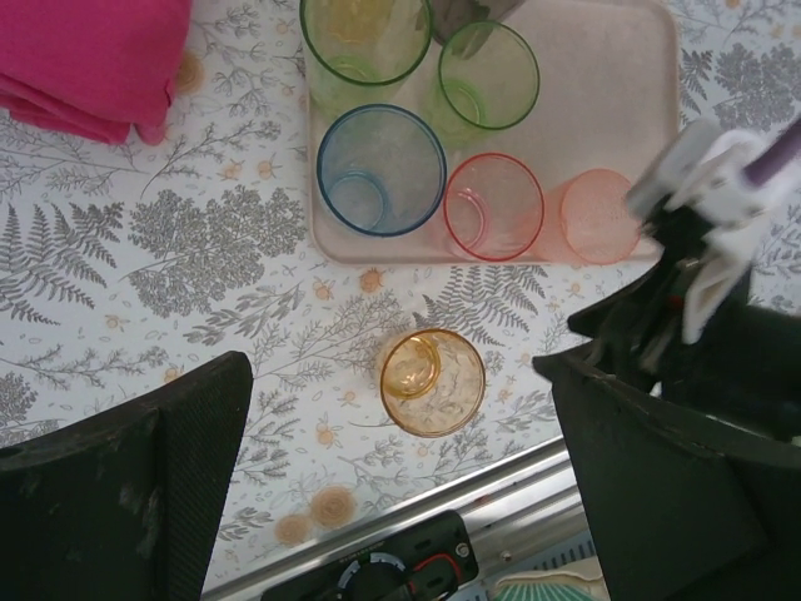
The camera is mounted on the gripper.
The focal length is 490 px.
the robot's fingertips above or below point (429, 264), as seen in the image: Below.
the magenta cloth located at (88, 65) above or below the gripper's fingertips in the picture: Above.
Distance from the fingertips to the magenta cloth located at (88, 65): 33.1 centimetres.
